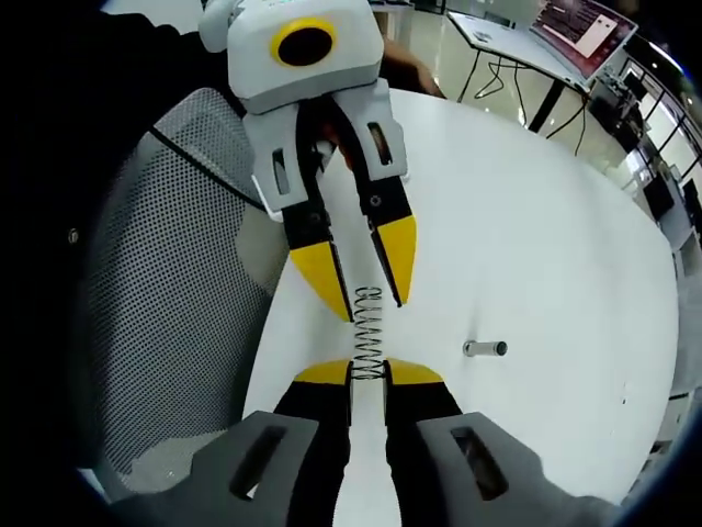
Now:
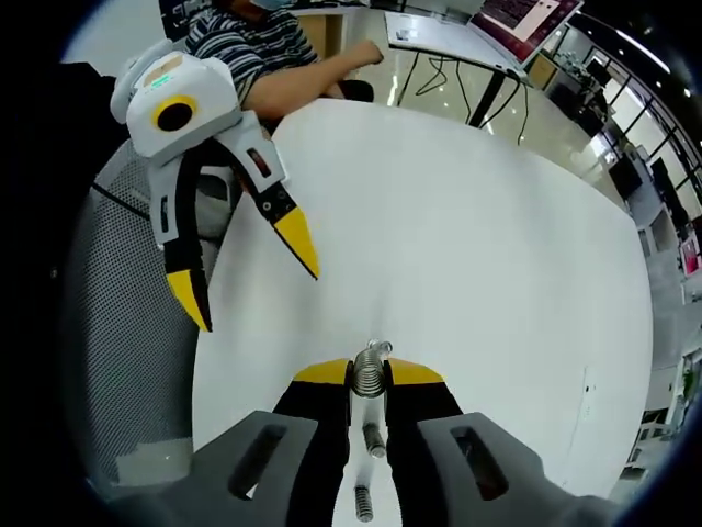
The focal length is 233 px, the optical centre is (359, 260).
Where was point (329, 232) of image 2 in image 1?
[430, 223]
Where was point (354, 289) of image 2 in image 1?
[456, 284]
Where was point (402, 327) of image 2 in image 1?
[496, 326]
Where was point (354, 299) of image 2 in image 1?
[456, 294]
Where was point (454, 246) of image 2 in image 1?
[539, 250]
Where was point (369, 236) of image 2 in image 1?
[468, 232]
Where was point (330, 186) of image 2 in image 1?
[426, 176]
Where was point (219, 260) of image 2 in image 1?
hidden
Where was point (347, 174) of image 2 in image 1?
[441, 167]
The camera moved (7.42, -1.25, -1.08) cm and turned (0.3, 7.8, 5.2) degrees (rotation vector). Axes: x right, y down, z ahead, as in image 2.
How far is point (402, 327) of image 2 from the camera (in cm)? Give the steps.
In image 1: (496, 326)
Lens distortion: too large to triangulate
Depth: about 23.1 cm
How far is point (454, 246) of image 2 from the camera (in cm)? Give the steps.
In image 1: (539, 250)
Lens distortion: too large to triangulate
Depth: about 26.8 cm
